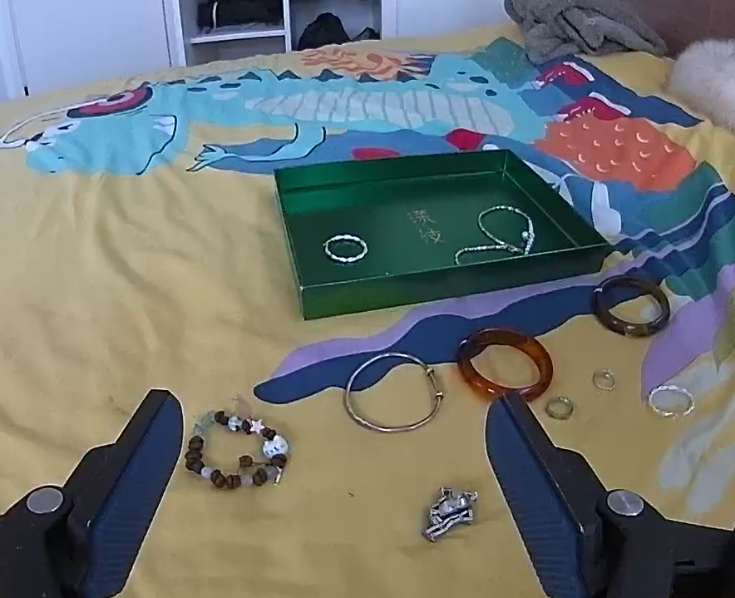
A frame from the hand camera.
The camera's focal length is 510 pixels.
[request] ok so the spot at [59, 31] and the spot at [683, 455], which one is further away from the camera in this shot
[reply] The spot at [59, 31]
[request] In the actual world, the spot at [683, 455] is how far from the spot at [140, 479], in centimetres?
[reply] 35.4 cm
[request] Let me know the depth of the spot at [140, 479]. Use centimetres.
[reply] 8.2 cm
[request] Any idea how far the spot at [290, 323] is from the spot at [59, 31], in centimetres?
[reply] 238.1 cm
[request] What's the depth of the spot at [290, 323] in this frame, in centimetres?
[reply] 41.5 cm
[request] What's farther from the viewpoint: the spot at [350, 49] or the spot at [619, 45]?
[reply] The spot at [350, 49]
